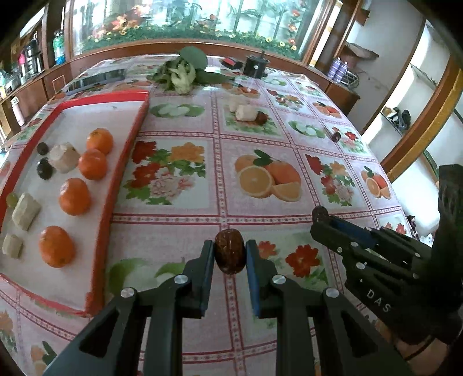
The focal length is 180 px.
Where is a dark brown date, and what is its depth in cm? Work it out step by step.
Position in the image: (229, 244)
Edge pixels: (226, 229), (233, 274)
Apparent size = sqrt((233 - 226)^2 + (274 - 229)^2) = 46 px
Real size ≈ 3.1 cm
Distance from the camera = focal length * real size / apparent size = 180 * 3.1 / 46 = 12.1 cm
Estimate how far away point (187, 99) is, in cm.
27.0
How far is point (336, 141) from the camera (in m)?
0.298
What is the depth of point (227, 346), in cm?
10.5
